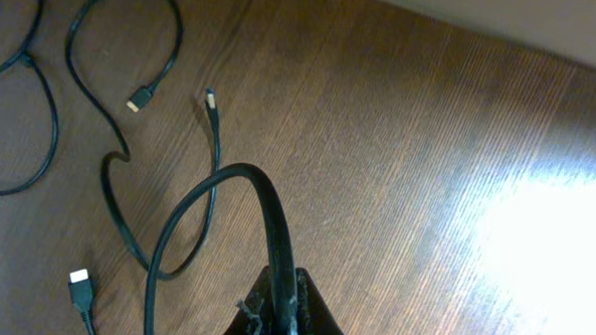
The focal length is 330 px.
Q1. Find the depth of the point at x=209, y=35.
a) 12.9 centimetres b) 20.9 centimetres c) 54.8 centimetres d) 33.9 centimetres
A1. d

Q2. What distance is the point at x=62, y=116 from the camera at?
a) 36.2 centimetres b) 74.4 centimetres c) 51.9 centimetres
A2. a

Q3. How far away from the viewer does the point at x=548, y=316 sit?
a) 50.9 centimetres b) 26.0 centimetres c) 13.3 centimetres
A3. b

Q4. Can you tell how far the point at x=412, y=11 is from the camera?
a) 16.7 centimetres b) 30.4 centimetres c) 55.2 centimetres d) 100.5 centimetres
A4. b

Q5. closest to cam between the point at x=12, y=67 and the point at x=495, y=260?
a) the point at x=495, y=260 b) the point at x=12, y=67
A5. a

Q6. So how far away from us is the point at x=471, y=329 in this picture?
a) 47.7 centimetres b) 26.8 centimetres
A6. b

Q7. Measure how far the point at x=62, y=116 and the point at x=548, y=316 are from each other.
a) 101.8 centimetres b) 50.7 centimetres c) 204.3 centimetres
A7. b

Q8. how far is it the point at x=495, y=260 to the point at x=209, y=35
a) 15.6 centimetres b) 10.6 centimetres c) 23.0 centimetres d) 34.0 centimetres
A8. d

